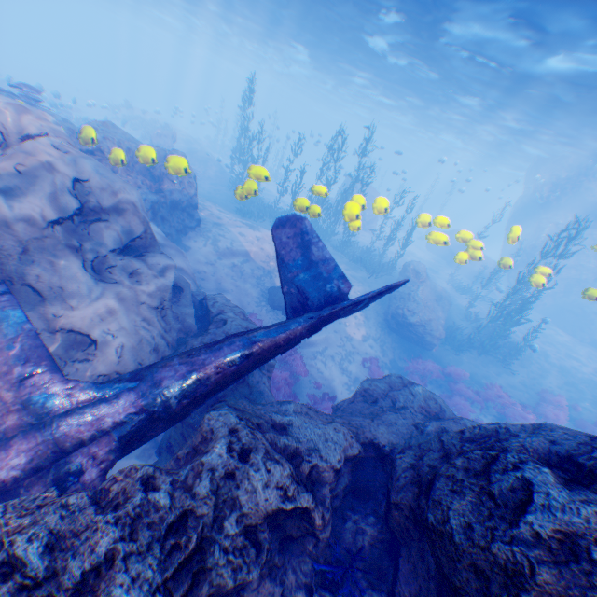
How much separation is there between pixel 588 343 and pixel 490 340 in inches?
616

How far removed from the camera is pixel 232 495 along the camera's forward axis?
3.29 meters

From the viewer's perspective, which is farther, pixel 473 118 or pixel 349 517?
pixel 473 118

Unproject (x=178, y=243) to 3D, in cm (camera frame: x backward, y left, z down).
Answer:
(-1267, 509, -232)

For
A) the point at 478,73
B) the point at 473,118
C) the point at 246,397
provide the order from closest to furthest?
the point at 246,397
the point at 478,73
the point at 473,118

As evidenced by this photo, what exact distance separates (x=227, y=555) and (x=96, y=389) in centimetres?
281

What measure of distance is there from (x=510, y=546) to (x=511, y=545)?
0.4 inches

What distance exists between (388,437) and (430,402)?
2162 mm

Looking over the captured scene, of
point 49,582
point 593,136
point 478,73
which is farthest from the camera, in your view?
point 593,136

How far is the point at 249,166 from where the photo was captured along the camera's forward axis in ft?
26.0

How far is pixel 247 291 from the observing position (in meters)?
13.5

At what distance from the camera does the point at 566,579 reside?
221 cm

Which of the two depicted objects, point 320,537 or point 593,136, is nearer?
point 320,537

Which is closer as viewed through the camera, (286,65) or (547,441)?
(547,441)

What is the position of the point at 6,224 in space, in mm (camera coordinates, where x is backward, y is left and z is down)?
(-5148, 5044, -1279)

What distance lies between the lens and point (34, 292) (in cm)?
551

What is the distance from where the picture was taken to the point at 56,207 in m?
5.75

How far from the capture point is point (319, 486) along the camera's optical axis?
410cm

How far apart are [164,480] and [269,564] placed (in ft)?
5.98

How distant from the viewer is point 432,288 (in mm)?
20156

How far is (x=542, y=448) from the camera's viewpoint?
129 inches

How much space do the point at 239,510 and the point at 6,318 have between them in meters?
4.29

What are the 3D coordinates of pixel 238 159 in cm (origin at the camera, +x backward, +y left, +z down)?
(-2223, 448, -1032)
